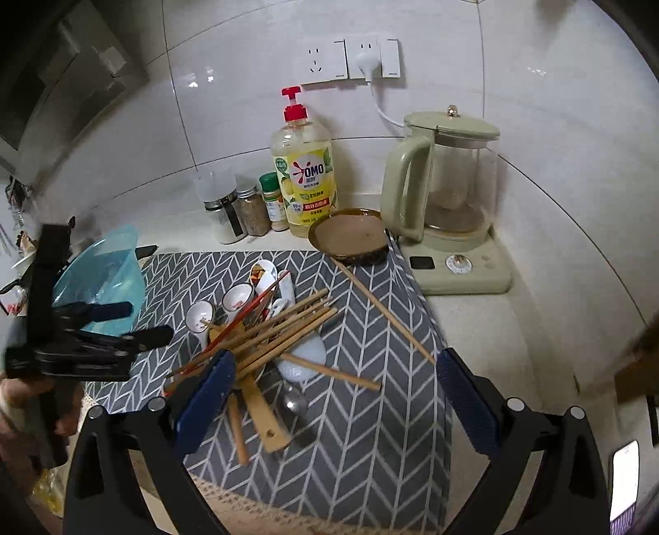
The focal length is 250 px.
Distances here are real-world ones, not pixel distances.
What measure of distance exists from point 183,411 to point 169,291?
0.423 m

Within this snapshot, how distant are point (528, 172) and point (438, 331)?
24.5cm

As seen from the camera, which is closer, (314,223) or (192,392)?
(192,392)

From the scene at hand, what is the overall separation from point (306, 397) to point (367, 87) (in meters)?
0.466

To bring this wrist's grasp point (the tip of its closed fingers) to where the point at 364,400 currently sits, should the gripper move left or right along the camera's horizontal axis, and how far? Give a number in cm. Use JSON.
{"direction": "right", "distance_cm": 2.7}

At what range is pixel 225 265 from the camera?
1.398 ft

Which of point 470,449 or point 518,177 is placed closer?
point 470,449

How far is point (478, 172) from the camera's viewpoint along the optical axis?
0.982 ft

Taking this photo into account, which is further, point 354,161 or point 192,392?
point 354,161

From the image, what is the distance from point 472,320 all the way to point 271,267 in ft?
0.981

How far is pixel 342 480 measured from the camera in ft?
0.594

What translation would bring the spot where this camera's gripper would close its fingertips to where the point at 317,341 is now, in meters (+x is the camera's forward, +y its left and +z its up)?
(0.166, 0.024, -0.034)

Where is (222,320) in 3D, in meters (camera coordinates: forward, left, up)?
(0.336, 0.164, -0.055)

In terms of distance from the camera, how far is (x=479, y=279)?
0.985ft

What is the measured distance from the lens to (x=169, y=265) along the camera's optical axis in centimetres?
44.9

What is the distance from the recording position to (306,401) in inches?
9.64

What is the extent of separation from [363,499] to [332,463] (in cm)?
4.8

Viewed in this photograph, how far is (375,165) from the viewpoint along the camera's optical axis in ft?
1.432

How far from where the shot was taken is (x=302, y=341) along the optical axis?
296 mm

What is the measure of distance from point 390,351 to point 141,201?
73.3 centimetres

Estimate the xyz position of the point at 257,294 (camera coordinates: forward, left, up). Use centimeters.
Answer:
(35.9, 11.6, -1.8)

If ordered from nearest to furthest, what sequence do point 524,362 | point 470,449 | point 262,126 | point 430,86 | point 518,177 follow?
point 470,449 < point 524,362 < point 518,177 < point 430,86 < point 262,126

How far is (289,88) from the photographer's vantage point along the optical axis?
0.297m

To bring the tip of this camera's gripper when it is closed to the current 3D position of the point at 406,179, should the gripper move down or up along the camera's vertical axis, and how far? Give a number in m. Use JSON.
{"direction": "up", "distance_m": 0.164}

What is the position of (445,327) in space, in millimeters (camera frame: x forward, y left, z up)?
(292, -134, -56)

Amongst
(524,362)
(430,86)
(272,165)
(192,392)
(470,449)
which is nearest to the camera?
(192,392)

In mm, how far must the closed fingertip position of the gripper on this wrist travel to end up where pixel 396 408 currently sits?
145
